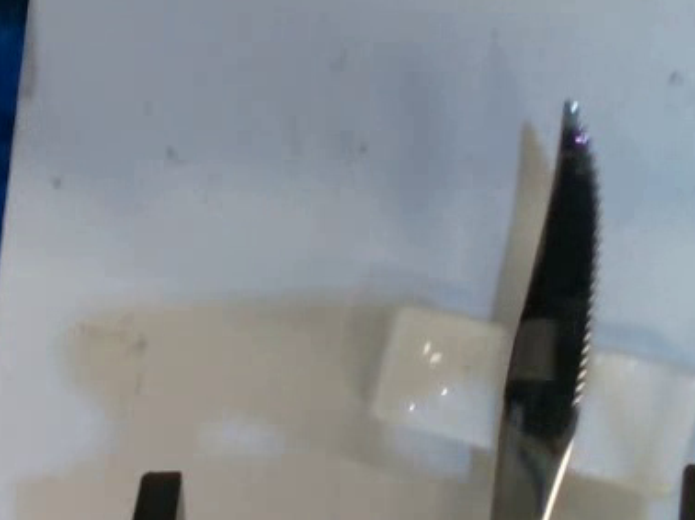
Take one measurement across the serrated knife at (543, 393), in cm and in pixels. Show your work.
Real span ≈ 1.8 cm
Opposite edges: (504, 388), (580, 399)
Span in pixels = √((580 - 504)² + (399 - 388)²) = 77 px
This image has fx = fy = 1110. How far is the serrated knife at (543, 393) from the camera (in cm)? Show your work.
Distance = focal length × real span / span in pixels = 1110 × 1.8 / 77 = 25.9 cm
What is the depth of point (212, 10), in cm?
30.1
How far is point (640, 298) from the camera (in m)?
0.28
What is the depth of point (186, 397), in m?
0.31
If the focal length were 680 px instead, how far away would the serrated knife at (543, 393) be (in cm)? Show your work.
Distance = focal length × real span / span in pixels = 680 × 1.8 / 77 = 15.9 cm
